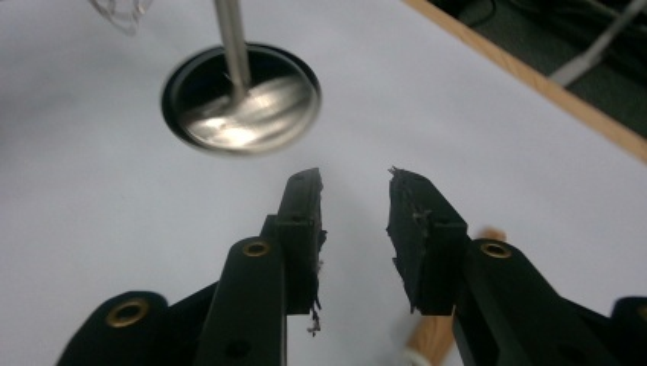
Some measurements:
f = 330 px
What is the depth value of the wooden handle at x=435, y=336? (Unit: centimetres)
19.2 centimetres
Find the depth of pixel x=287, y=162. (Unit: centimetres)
28.0 centimetres
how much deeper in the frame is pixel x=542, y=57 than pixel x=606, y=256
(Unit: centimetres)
116.0 centimetres
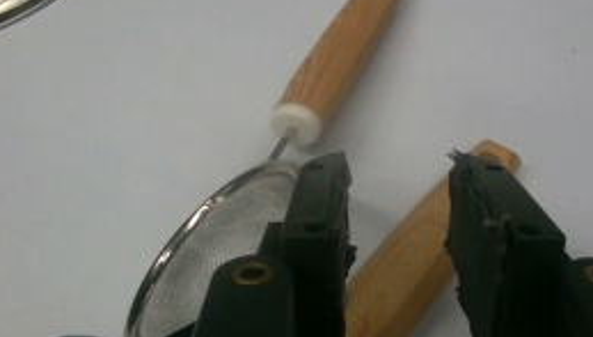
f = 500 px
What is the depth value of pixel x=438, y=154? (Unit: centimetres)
18.1 centimetres
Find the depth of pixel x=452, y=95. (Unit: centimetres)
19.4 centimetres
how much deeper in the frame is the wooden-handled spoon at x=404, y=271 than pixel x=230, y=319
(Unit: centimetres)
7.5 centimetres
